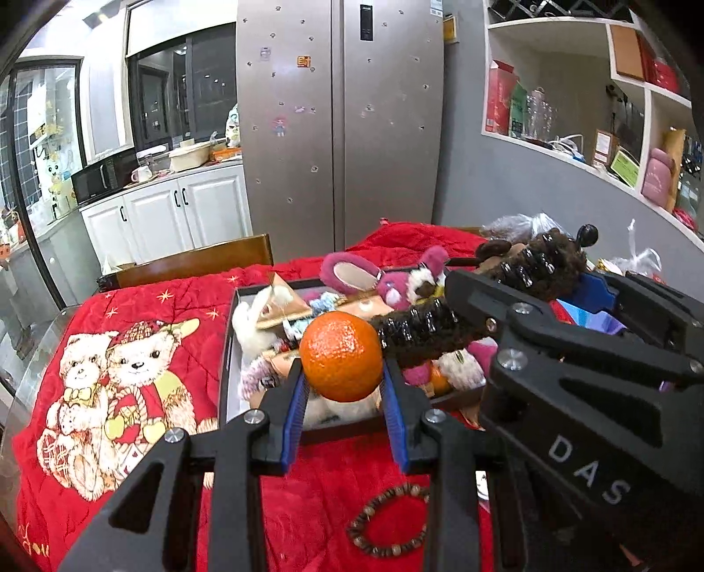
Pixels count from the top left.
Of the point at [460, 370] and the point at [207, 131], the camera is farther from the point at [207, 131].
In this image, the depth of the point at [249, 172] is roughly one hundred two centimetres.
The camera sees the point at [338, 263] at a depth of thirty-one centimetres.
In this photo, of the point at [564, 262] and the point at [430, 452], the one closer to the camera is the point at [430, 452].
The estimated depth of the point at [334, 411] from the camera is twenty-two centimetres.
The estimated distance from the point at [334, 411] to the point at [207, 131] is two hundred four centimetres.
